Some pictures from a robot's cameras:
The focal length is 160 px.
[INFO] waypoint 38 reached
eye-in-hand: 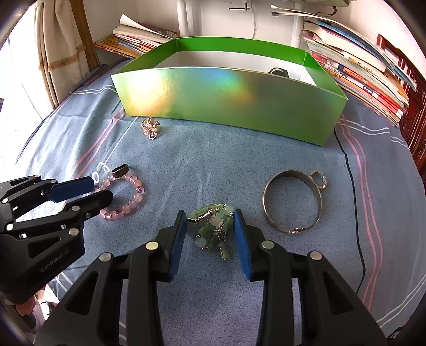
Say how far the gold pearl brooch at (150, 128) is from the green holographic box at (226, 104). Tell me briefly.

About 3.6 inches, straight-line.

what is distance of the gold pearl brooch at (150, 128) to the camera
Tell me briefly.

It's roughly 7.0 inches from the lens.

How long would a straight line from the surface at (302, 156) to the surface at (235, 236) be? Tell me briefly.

That's roughly 4.5 inches.

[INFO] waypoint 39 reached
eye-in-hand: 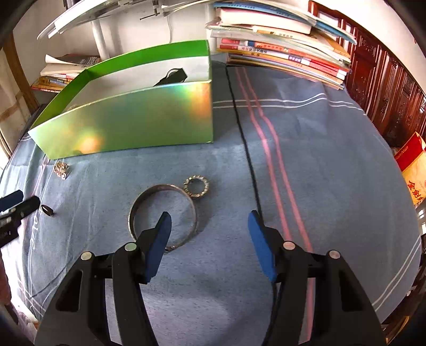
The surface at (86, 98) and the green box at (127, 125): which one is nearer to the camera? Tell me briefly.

The green box at (127, 125) is nearer.

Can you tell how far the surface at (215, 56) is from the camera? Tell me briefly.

Close to 13.1 inches.

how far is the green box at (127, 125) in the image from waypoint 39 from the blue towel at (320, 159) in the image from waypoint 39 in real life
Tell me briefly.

Looks like 8.4 inches.

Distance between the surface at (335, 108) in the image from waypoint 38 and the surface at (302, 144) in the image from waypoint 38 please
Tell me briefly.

I get 2.4 inches.

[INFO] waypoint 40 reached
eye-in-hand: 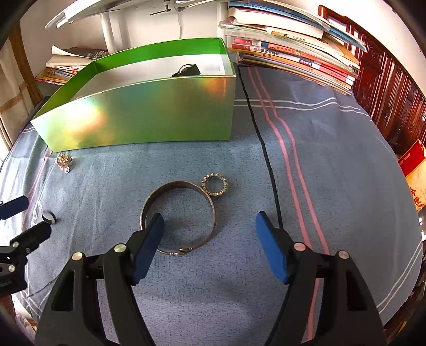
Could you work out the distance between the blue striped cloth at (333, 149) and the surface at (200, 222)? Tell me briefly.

approx 7.1 inches

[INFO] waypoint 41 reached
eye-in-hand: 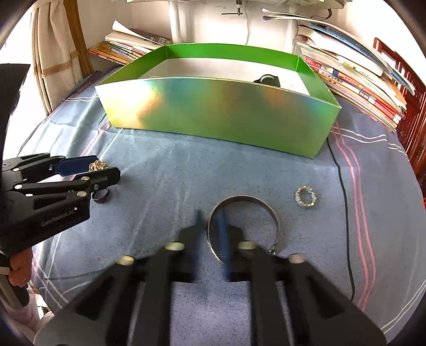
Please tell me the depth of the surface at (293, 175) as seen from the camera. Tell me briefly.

About 6.0 inches.

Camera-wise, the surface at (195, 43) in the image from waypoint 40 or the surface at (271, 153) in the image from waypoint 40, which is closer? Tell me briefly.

The surface at (271, 153) in the image from waypoint 40 is in front.

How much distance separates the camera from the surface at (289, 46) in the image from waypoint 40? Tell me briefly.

8.3 inches or so.

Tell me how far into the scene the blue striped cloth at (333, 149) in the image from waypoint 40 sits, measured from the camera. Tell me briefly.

That's 6.4 inches.

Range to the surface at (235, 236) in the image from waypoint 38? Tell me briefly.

The camera is 4.7 inches from the surface at (235, 236) in the image from waypoint 38.

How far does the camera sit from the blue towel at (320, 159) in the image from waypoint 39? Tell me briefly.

About 6.3 inches.

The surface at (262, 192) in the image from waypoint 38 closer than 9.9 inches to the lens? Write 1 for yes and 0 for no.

1

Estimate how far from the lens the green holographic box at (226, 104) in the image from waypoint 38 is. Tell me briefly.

Roughly 6.4 inches.

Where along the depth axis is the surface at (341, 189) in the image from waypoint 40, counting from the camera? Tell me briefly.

Somewhere near 5.3 inches.

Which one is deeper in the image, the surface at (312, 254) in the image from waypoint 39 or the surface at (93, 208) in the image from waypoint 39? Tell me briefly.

the surface at (93, 208) in the image from waypoint 39

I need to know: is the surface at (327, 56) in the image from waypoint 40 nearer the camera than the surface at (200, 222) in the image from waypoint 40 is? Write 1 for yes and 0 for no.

0

